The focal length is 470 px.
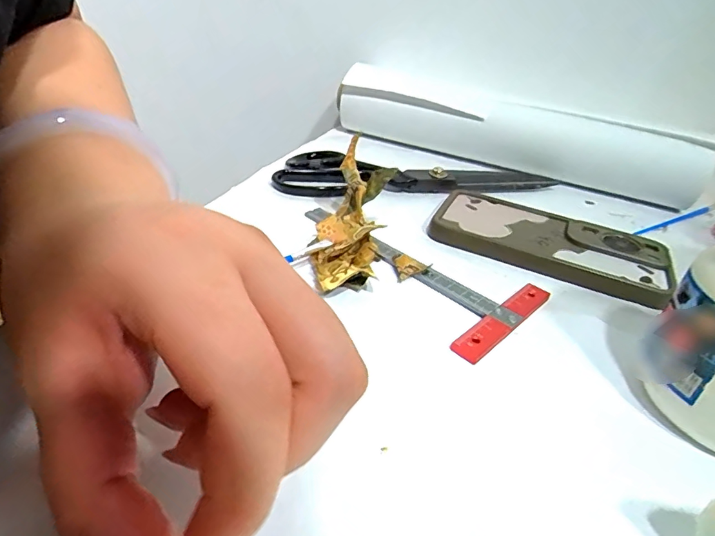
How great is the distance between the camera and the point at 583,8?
250mm

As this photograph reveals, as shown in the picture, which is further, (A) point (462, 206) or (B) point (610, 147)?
(B) point (610, 147)

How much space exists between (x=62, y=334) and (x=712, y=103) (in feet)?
1.29

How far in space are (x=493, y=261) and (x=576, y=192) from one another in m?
0.18

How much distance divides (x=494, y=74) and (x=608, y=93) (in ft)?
0.45

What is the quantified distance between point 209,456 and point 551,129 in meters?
0.47

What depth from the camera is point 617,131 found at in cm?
43.4

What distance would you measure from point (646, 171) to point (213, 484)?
53.2cm

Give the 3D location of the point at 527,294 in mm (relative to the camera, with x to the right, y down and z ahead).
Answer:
(103, 16, 289)

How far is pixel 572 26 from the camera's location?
0.29 metres

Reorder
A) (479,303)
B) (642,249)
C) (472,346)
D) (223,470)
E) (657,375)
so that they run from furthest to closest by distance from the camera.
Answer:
(642,249), (479,303), (472,346), (657,375), (223,470)

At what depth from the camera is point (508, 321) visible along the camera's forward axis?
0.26m

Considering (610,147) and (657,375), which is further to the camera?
(610,147)

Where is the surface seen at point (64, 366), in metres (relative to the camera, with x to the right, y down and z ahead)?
(-0.075, 0.025, 0.122)

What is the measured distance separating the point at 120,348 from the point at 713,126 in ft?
1.41

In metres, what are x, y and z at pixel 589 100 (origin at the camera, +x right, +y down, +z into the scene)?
(0.190, -0.137, 0.388)

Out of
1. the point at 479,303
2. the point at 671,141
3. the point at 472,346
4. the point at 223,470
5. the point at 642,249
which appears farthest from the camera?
the point at 671,141

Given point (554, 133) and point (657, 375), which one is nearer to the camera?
point (657, 375)

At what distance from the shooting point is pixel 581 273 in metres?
0.31

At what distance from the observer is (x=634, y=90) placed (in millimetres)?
337

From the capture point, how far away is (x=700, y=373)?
0.638 ft

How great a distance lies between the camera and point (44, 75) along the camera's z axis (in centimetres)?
23.3

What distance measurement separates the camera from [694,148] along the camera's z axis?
411mm
